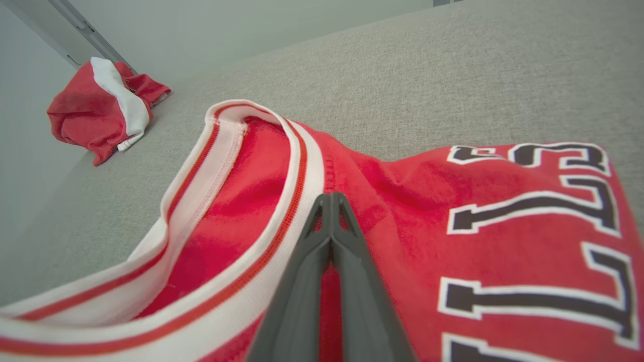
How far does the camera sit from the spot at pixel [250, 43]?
69.6 cm.

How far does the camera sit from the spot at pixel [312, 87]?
24.4 cm.

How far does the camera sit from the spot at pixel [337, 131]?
19.3 cm.

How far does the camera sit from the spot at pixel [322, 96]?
22.9 cm.

